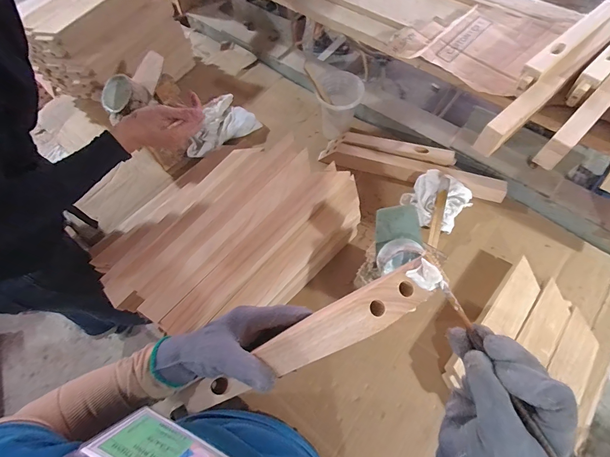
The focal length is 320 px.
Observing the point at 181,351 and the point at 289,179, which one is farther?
the point at 289,179

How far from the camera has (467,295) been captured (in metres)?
0.674

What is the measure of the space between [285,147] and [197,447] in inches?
21.96

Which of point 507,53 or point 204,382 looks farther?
point 507,53

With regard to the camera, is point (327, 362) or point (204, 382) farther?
point (327, 362)

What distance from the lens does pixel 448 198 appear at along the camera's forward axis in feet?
2.435

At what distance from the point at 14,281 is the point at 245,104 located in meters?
0.704

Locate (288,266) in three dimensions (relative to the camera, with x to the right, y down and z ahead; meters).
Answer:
(-0.032, 0.073, 0.615)

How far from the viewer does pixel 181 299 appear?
57.7cm

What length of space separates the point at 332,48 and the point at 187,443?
7.410ft

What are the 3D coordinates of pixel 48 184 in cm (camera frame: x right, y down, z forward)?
(-37.5, -6.4, 47.3)

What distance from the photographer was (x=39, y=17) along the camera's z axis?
31.49 inches

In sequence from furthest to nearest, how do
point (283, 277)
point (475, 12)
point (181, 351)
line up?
point (475, 12) > point (283, 277) > point (181, 351)

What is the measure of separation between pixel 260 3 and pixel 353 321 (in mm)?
1057

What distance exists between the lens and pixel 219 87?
98.5 centimetres

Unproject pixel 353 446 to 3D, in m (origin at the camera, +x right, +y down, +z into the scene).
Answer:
(0.087, 0.392, 0.582)

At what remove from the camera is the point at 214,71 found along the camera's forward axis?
102.4 cm

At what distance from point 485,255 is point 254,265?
509 millimetres

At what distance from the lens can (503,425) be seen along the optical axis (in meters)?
0.215

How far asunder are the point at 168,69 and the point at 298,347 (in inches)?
39.03

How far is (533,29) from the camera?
645 millimetres

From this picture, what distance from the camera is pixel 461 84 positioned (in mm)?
607

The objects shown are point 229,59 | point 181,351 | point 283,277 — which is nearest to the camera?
point 181,351
